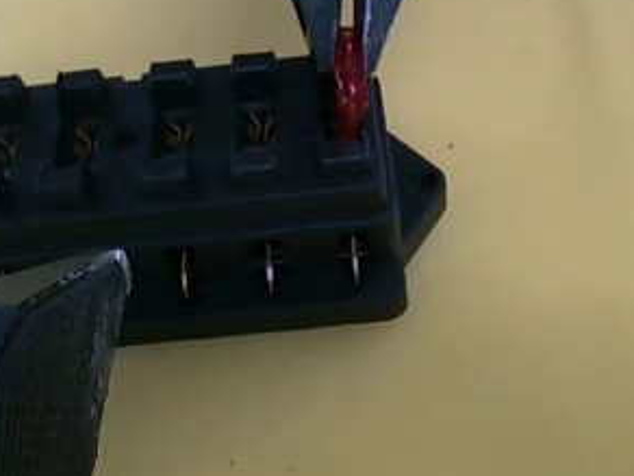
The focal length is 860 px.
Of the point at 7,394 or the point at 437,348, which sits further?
the point at 437,348

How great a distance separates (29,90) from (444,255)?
0.283 ft

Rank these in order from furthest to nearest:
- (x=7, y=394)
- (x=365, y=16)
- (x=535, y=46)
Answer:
1. (x=535, y=46)
2. (x=365, y=16)
3. (x=7, y=394)

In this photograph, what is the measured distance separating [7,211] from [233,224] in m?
0.039

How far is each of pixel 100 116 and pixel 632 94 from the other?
111mm

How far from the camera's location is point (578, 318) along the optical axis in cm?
14.8

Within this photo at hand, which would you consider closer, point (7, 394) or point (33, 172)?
point (7, 394)

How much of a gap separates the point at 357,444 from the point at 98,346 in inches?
2.31

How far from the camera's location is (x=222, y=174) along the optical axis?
144 millimetres

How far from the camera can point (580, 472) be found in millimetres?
128

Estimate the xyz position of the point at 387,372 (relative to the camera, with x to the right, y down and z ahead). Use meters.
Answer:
(0.012, 0.023, 0.148)

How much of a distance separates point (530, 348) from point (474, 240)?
26 mm

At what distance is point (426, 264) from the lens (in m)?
0.161

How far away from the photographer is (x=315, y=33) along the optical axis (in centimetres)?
14.0

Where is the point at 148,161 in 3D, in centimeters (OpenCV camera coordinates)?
(-2.9, -1.3, 14.5)

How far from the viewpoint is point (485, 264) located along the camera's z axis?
15.9 cm

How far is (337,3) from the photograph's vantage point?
13.8cm

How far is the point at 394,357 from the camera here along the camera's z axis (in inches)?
5.88

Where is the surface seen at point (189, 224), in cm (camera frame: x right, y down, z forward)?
(-2.2, -0.2, 14.4)

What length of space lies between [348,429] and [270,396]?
0.015 metres

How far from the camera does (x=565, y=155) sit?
0.173 meters

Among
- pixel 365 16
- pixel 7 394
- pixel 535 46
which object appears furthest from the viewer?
pixel 535 46

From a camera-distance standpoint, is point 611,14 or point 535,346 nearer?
point 535,346
